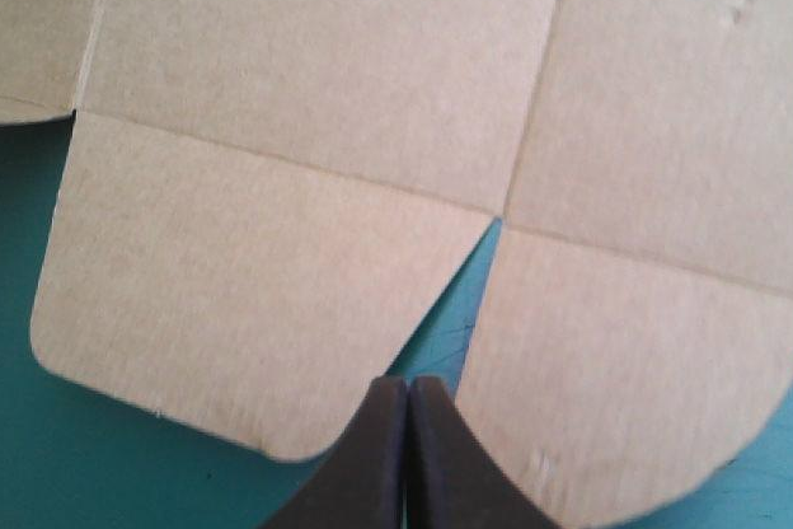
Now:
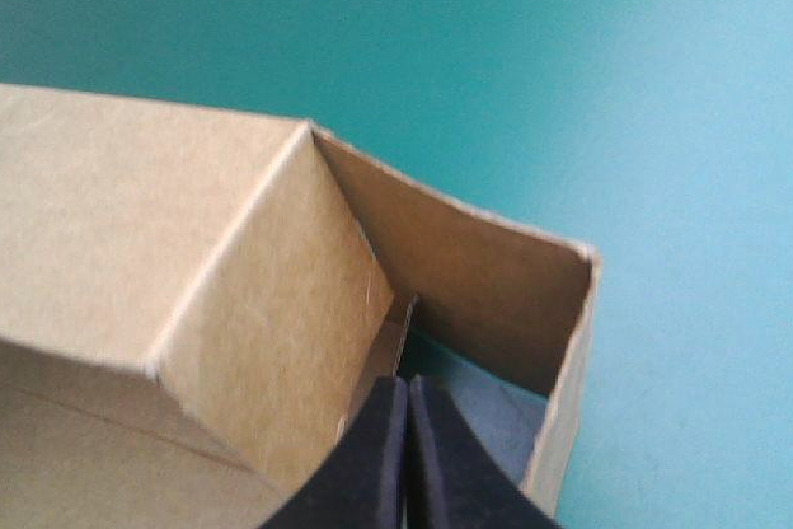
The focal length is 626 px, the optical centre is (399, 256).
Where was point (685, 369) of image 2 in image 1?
out of view
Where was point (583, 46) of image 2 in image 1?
out of view
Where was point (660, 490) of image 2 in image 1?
out of view
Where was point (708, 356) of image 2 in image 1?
out of view
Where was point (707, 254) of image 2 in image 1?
out of view
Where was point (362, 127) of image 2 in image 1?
out of view
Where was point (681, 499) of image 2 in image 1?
out of view
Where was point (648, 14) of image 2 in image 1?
out of view
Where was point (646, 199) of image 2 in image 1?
out of view
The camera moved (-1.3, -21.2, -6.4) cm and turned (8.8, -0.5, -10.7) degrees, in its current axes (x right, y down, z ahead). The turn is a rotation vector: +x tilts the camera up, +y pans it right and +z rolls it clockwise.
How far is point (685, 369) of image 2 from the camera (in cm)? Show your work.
Same point in image 1: out of view, so can't triangulate
Depth ≈ 33.0 cm
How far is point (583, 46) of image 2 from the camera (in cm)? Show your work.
Same point in image 1: out of view, so can't triangulate
Depth ≈ 41.4 cm
